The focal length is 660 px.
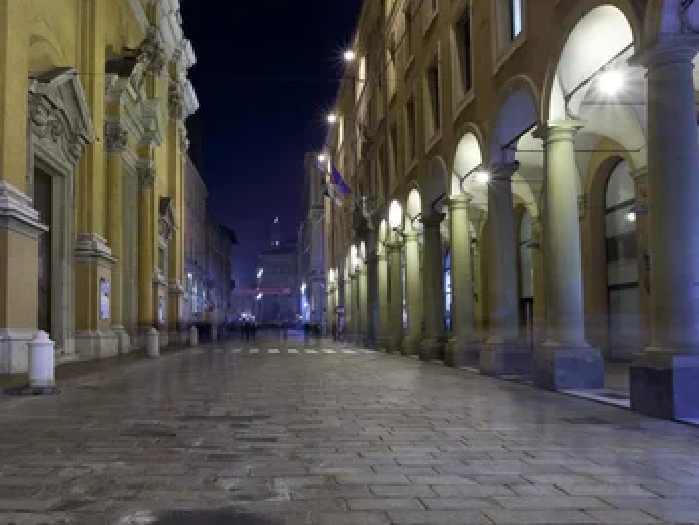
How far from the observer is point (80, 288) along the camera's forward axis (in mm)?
17710

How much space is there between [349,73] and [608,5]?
28.6 meters

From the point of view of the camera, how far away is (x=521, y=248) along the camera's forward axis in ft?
74.7

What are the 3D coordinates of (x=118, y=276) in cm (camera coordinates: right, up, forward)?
(-803, -49, 2197)

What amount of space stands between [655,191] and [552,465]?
4.46 meters

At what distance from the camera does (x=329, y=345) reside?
33800 millimetres

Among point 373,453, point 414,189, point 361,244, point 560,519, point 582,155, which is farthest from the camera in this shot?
point 361,244

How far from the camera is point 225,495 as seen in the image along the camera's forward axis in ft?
12.8

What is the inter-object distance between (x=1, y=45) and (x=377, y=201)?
1800 centimetres

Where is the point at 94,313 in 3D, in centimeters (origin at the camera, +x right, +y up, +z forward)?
(-740, -147, 1821)

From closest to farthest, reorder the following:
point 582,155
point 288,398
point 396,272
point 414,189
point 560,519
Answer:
point 560,519 < point 288,398 < point 582,155 < point 414,189 < point 396,272

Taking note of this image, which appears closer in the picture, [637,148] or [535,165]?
[637,148]

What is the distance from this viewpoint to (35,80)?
13926 millimetres

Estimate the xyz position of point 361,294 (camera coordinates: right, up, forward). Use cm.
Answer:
(53, -174, 3513)

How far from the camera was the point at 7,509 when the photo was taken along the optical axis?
344 centimetres

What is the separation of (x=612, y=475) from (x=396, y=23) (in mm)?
21823

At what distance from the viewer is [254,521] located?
341 centimetres

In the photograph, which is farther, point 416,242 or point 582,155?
point 416,242

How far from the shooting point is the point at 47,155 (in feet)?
50.0

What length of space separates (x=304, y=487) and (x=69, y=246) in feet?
49.1

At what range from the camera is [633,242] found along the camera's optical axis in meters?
16.5

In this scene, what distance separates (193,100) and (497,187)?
1284 inches

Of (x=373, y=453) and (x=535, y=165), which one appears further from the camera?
(x=535, y=165)
